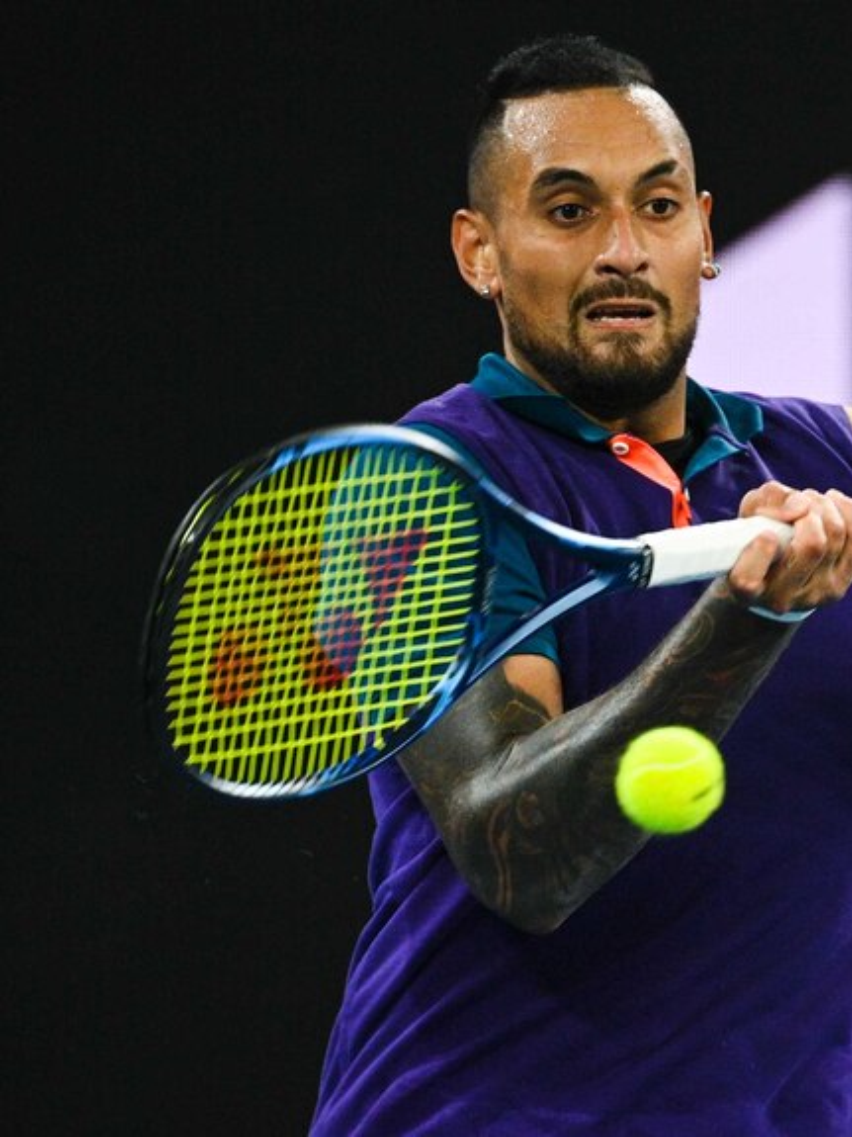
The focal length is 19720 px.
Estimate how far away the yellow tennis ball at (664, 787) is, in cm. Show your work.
Opposite edges: (614, 780), (726, 780)
Actual size ≈ 7.8 cm
Size in the image = 726 - 614 = 112 px
Depth = focal length · actual size / size in the image = 19720 · 7.8 / 112 = 1373.4 cm
